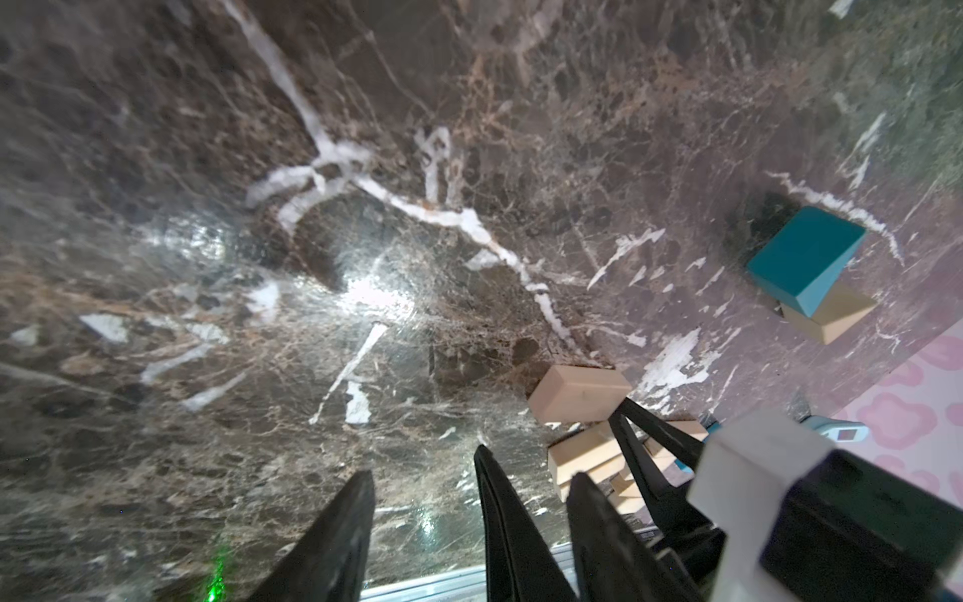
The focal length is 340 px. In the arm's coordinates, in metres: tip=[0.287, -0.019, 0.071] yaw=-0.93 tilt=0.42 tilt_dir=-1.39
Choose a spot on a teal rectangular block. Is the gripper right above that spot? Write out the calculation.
Teal rectangular block: pixel (797, 266)
Where the gripper would land: (416, 344)
Gap right in the picture ≈ 0.202 m
Gap up in the picture ≈ 0.002 m
Picture right, in the arm's axes = (cos(yaw), sin(yaw)) = (cos(-0.93), sin(-0.93)) = (0.598, -0.802)
Picture up, in the arm's axes = (-sin(yaw), cos(yaw)) = (0.802, 0.598)
Move = gap right × picture right + gap up × picture up = 0.202 × (0.598, -0.802) + 0.002 × (0.802, 0.598) = (0.122, -0.161) m
New position = tip + move = (0.287, -0.019) + (0.122, -0.161) = (0.409, -0.180) m
Length of the move = √(0.122² + (-0.161)²) = 0.202 m
Lined up (within 0.02 m)? 0.202 ≥ 0.02, so no
